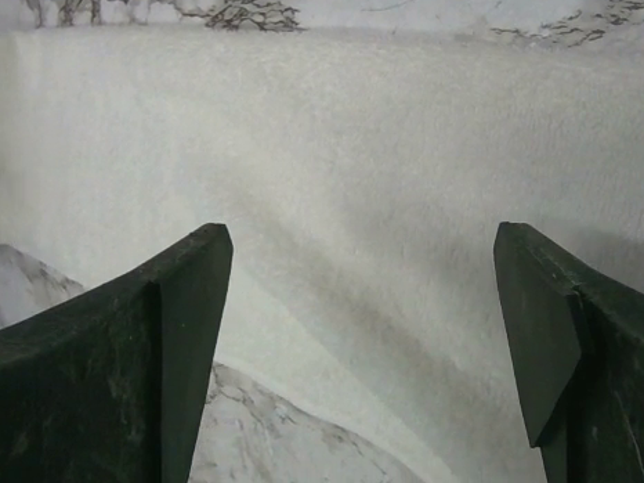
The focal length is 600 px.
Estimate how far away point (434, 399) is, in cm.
19.5
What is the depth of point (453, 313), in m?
0.193
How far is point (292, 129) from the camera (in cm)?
24.0
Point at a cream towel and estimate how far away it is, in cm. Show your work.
Location: (364, 146)
Endpoints: (340, 424), (375, 37)
Size in pixels = √((375 − 340)² + (424 − 37)²) = 389 px
Real size ≈ 14.5 cm
Depth = focal length × real size ÷ size in pixels = 600 × 14.5 ÷ 389 = 22.4 cm
